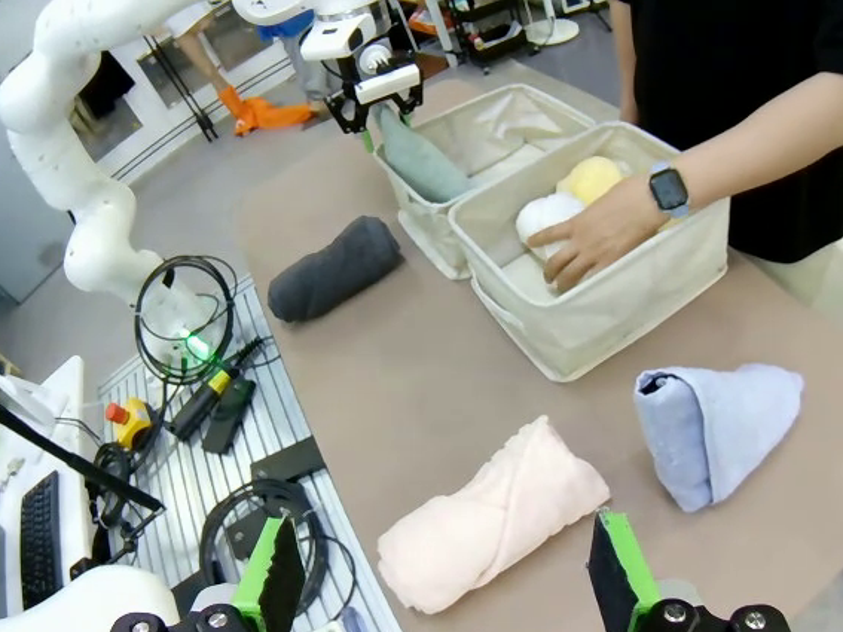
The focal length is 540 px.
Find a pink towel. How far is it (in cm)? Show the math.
Position in the image: (466, 537)
Edge pixels: (395, 592), (574, 456)
Span in the image = sqrt((574 - 395)**2 + (592 - 456)**2) = 225 px
Actual span ~ 20.7 cm
Distance = focal length * actual span / span in the image = 540 * 20.7 / 225 = 49.7 cm
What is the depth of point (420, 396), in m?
0.664
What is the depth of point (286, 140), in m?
3.156
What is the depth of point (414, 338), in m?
0.721
